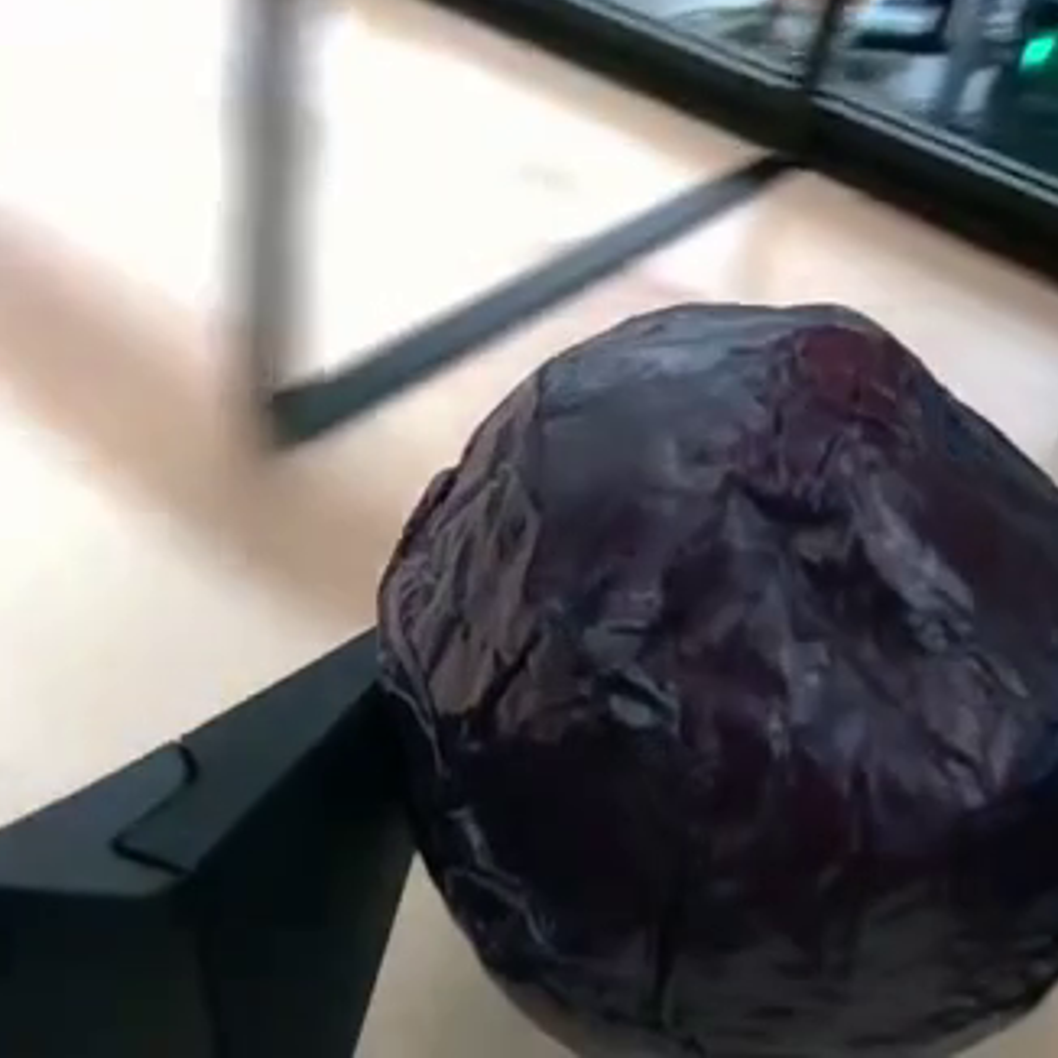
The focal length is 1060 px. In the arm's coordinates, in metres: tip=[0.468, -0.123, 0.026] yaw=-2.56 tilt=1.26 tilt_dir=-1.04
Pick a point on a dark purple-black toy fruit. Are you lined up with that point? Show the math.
Dark purple-black toy fruit: pixel (777, 650)
Spot straight below the gripper: (671, 870)
Gap right in the image ≈ -0.008 m (measured parallel to the ground, though from here the point appears right of the landing spot)
Gap up in the image ≈ -0.031 m (measured parallel to the ground, though from here the point appears above the landing spot)
Image right, in the arm's axes = (cos(yaw), sin(yaw)) = (cos(-2.56), sin(-2.56)) = (-0.836, -0.549)
Image up, in the arm's axes = (-sin(yaw), cos(yaw)) = (0.549, -0.836)
Move = gap right · image right + gap up · image up = -0.008 · (-0.836, -0.549) + (-0.031) · (0.549, -0.836) = (-0.010, 0.030) m
Target = tip + move = (0.468, -0.123) + (-0.010, 0.030) = (0.458, -0.093) m
Distance to move = √((-0.010)² + 0.030²) = 0.032 m
Lined up (within 0.02 m)? 0.032 ≥ 0.02, so no
